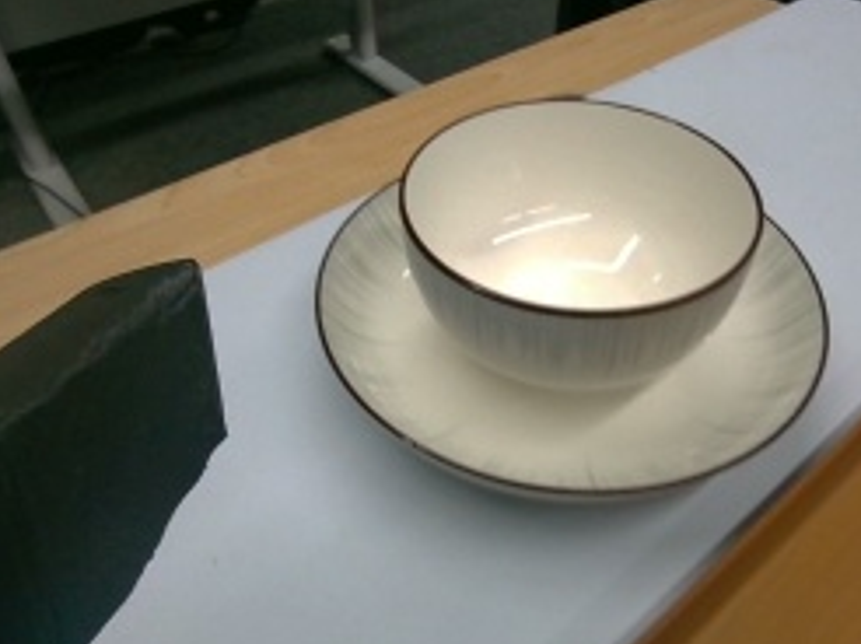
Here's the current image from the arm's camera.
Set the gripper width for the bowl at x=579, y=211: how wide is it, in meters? 0.108 m
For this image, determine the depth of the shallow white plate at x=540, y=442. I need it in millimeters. 253 mm
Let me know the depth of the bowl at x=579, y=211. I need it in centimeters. 29.9 cm
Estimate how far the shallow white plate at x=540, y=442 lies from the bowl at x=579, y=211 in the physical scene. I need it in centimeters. 9.7 cm
